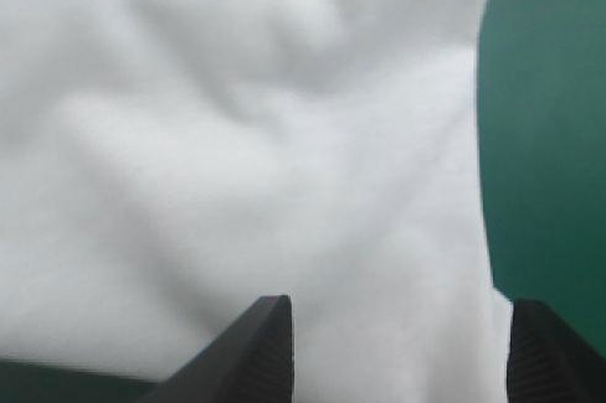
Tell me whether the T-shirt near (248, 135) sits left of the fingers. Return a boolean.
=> true
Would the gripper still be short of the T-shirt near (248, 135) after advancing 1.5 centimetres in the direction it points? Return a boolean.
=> true
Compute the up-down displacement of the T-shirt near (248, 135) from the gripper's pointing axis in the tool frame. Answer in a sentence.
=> To line the gripper up with the T-shirt near (248, 135) in its own frame, it must move 3.5 centimetres up.
